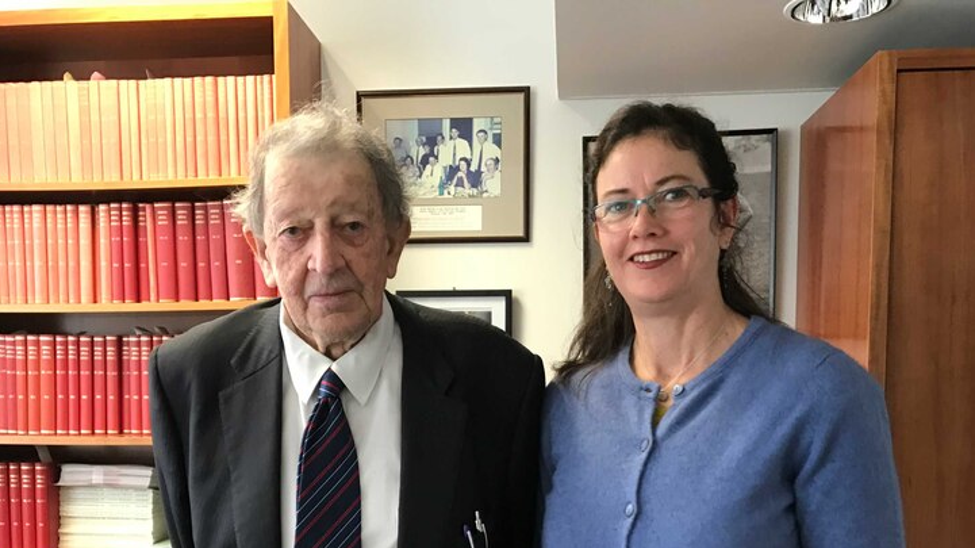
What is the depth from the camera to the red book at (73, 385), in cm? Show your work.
Opposite edges: (73, 335), (73, 434)
Actual size across the line of sight ≈ 27.2 cm
Apparent size = 434 - 335 = 99 px
Focal length ≈ 700 px
Distance from the camera = focal length · actual size / apparent size = 700 · 27.2 / 99 = 192.3 cm
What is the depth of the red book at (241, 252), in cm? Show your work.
Opposite edges: (232, 205), (238, 299)
Actual size across the line of sight ≈ 25.3 cm
Apparent size = √((238 - 232)² + (299 - 205)²) = 94 px
Distance from the camera = focal length · actual size / apparent size = 700 · 25.3 / 94 = 188.4 cm
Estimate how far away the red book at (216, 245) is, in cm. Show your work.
Opposite edges: (214, 201), (219, 300)
Actual size across the line of sight ≈ 26.7 cm
Apparent size = √((219 - 214)² + (300 - 201)²) = 99 px
Distance from the camera = focal length · actual size / apparent size = 700 · 26.7 / 99 = 188.8 cm
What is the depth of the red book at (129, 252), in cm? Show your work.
Opposite edges: (129, 202), (131, 302)
Actual size across the line of sight ≈ 26.9 cm
Apparent size = √((131 - 129)² + (302 - 202)²) = 100 px
Distance from the camera = focal length · actual size / apparent size = 700 · 26.9 / 100 = 188.3 cm
